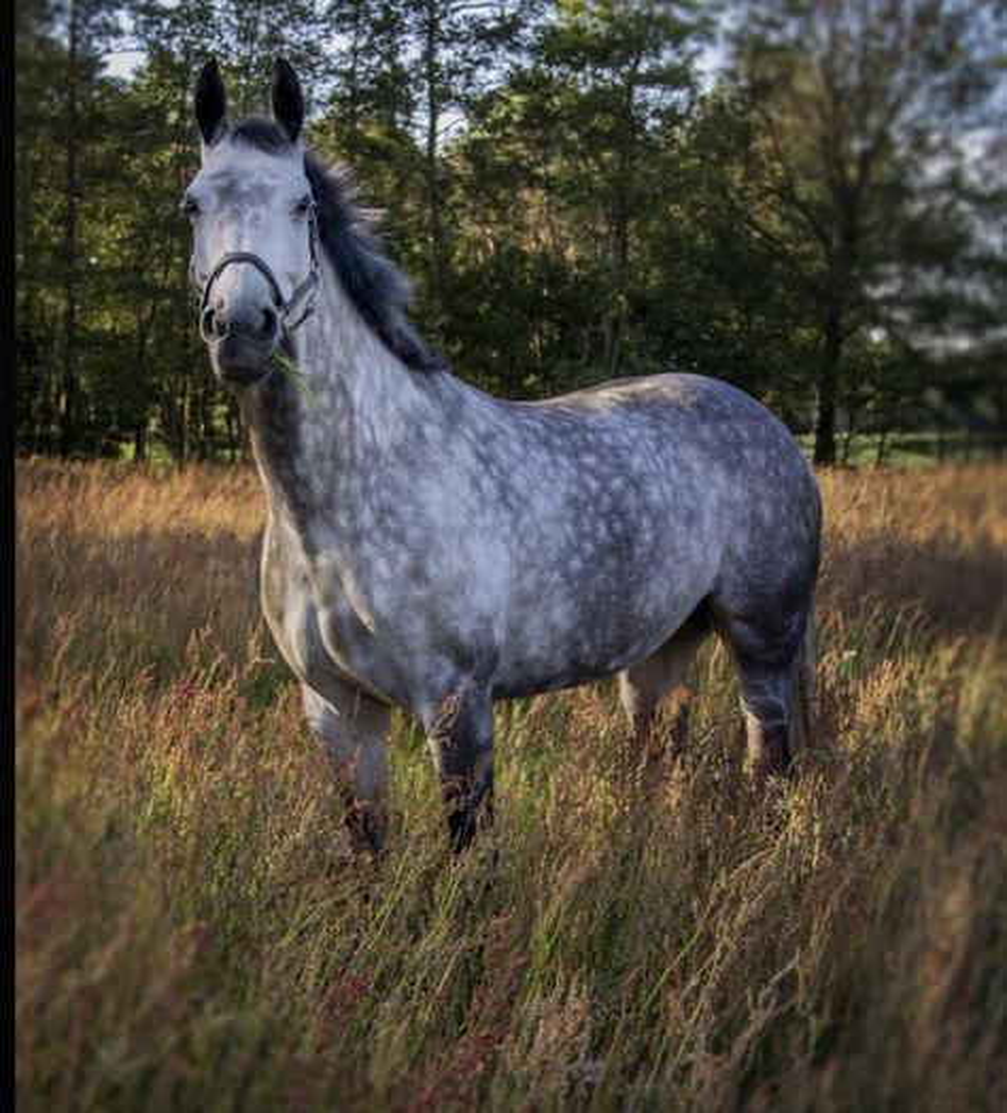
Compute the depth of the dapple grey horse located at column 476, row 493 in camera coordinates.
Looking through the camera, the dapple grey horse located at column 476, row 493 is about 449 cm away.

Guess how far pixel column 812, row 98 is from the lens.
Measured from the camera, pixel column 812, row 98 is 272 cm away.

Distance between the dapple grey horse located at column 476, row 493 and pixel column 425, row 362 please
In the real scene, the dapple grey horse located at column 476, row 493 and pixel column 425, row 362 are separated by 38 cm, point to point.

